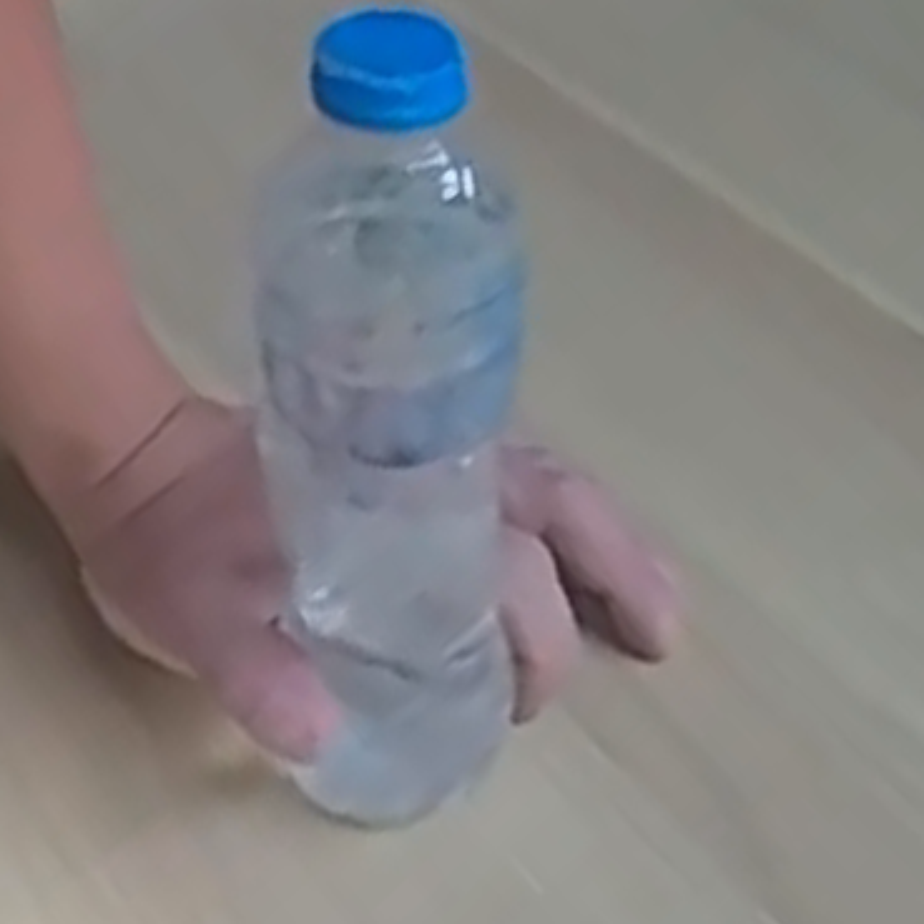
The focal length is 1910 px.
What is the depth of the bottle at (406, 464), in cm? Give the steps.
Endpoints: (385, 6), (385, 825)
True size ≈ 19.4 cm
Size in the image = 825 - 6 = 819 px
Depth = focal length × true size / size in the image = 1910 × 19.4 / 819 = 45.2 cm
